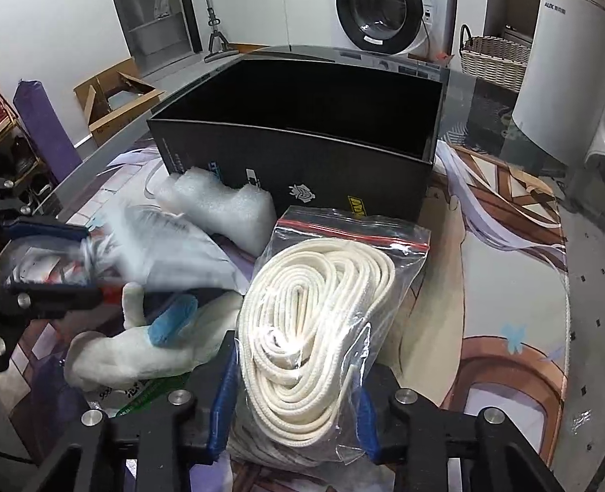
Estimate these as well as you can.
A string stretched from point (160, 161) to point (379, 84) would measure 21.0 cm.
The image puts point (46, 268) at a depth of 19.1 cm.
In the real scene, point (157, 422) and point (445, 287) are separated by 15.7 cm, point to point.
The real-world distance between point (72, 384) and point (105, 402) is approximately 2.2 cm.
From where the picture was taken, point (105, 402) is about 12.5 cm away.
